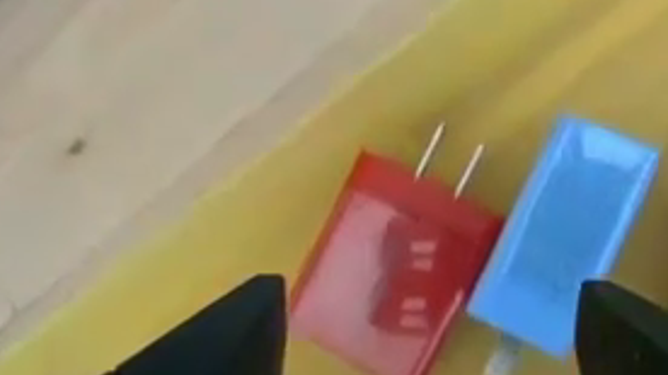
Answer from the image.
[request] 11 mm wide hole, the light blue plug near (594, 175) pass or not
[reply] nope
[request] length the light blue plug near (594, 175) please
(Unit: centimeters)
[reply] Along its longest axis, the light blue plug near (594, 175) measures 5.4 cm.
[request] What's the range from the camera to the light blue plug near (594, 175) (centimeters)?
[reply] From the lens, the light blue plug near (594, 175) is about 18.8 cm away.
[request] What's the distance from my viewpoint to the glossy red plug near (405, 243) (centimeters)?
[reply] From where the picture was taken, the glossy red plug near (405, 243) is about 21.5 cm away.
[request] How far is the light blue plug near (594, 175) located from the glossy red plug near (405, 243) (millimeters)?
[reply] The distance of the light blue plug near (594, 175) from the glossy red plug near (405, 243) is about 55 mm.
